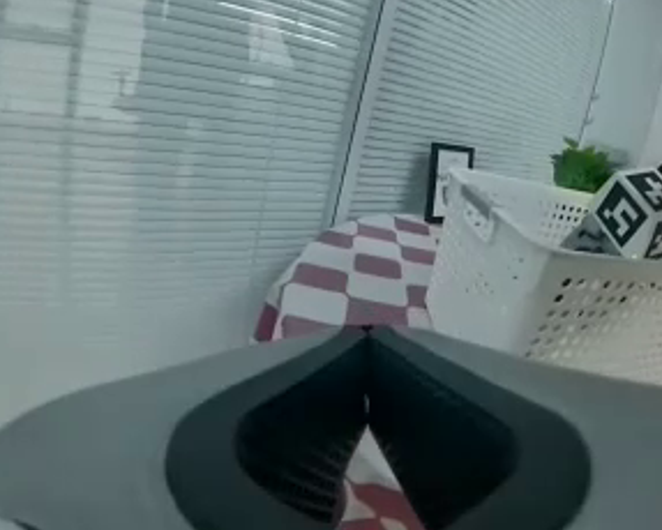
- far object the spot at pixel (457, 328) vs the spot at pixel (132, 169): the spot at pixel (132, 169)
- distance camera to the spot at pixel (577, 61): 93.9 centimeters
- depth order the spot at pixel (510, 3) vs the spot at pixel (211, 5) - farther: the spot at pixel (510, 3)
